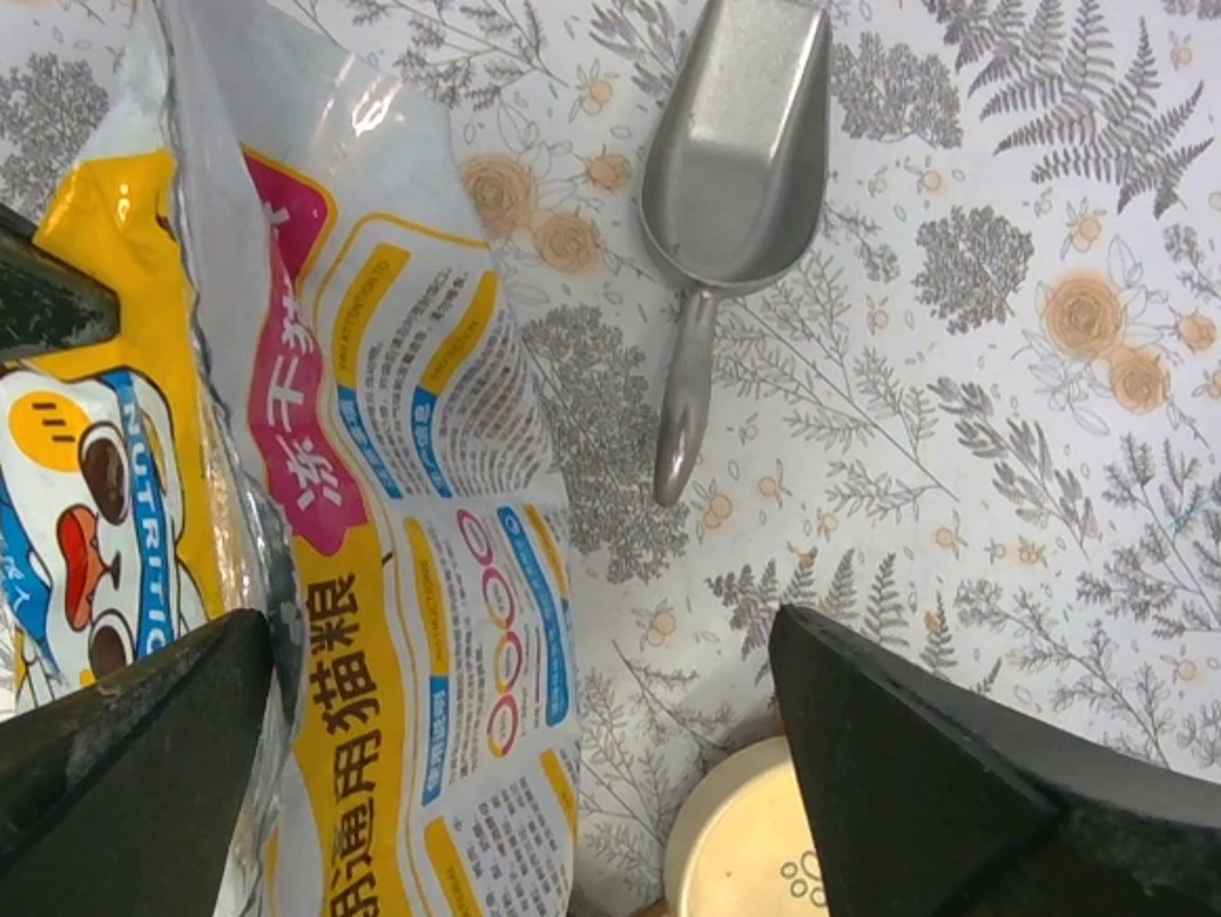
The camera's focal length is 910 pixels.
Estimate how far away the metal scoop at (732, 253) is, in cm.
40.2
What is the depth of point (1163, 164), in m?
0.438
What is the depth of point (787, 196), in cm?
41.4
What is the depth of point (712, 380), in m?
0.384
